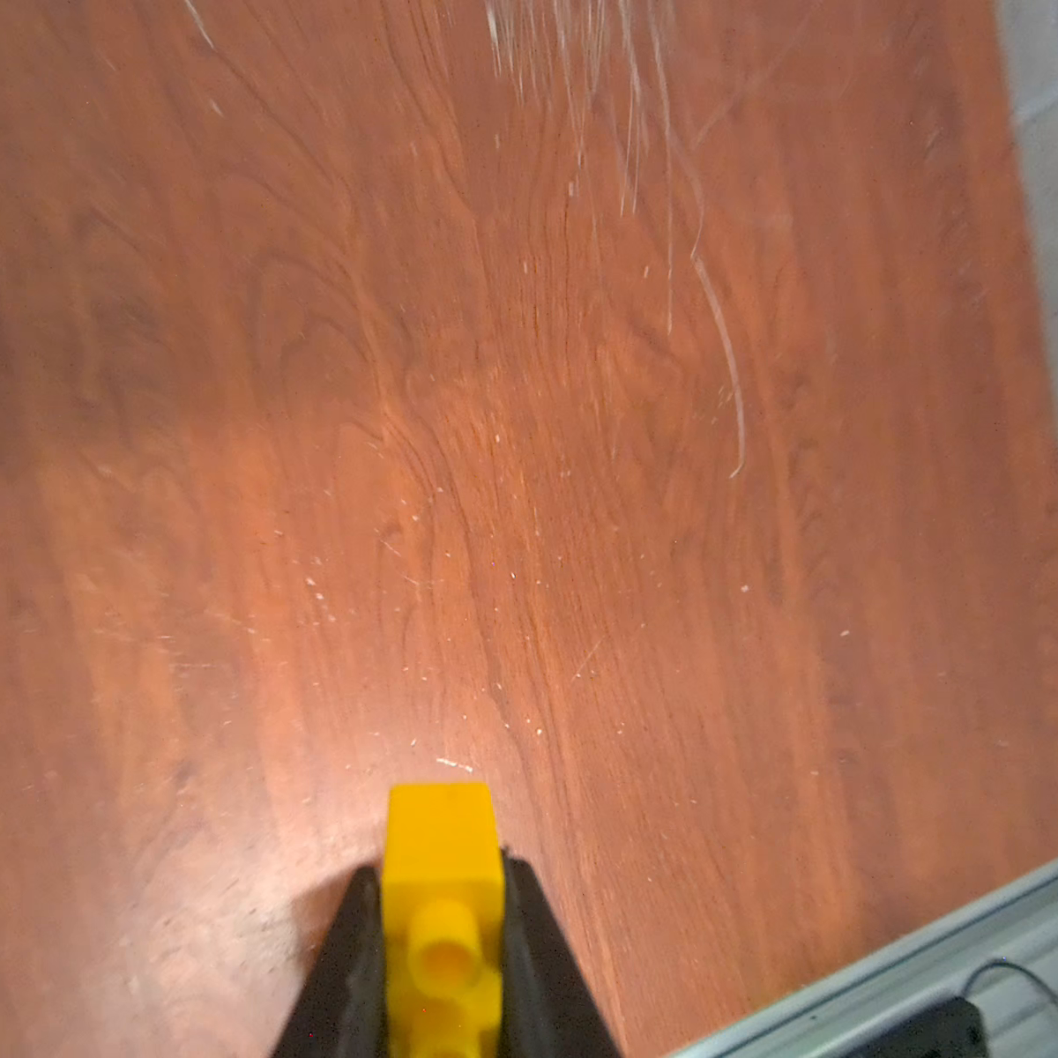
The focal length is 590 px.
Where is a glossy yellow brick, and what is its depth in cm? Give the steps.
Position in the image: (438, 897)
Edges: (383, 920), (503, 920)
Size in the image = 503 − 383 = 120 px
Real size ≈ 1.5 cm
Distance = focal length × real size / size in the image = 590 × 1.5 / 120 = 7.4 cm
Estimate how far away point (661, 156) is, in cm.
31.1
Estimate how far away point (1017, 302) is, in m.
0.370
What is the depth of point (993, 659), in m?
0.365
